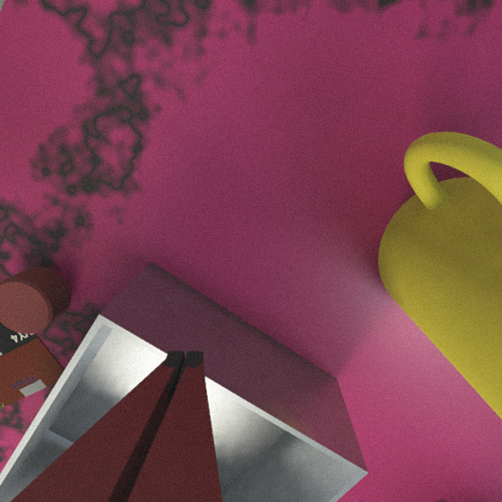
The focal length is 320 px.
Measure the sideways offset of the cylinder near 33,299 from the jaws. Use centimeters.
=> Left: 9.6 centimeters.
Closer to the jaws, the bin near 230,369 or is it the point at 340,423?
=> The bin near 230,369.
you're the gripper. is the point at 279,61 less than 30 centimeters from your fingertips? True or false?
=> True.
how much do i slide the jaws over and up or down so they're lined up on the point at 437,60
Use centimeters.
=> Right: 11.1 centimeters, then up: 11.2 centimeters.
gripper pushed 3 centimeters where it points... still short of the cylinder near 33,299? True or false?
=> True.
What's the approach-axis offset to the point at 437,60 from the fingertips? Use centimeters.
=> ~8.1 centimeters.
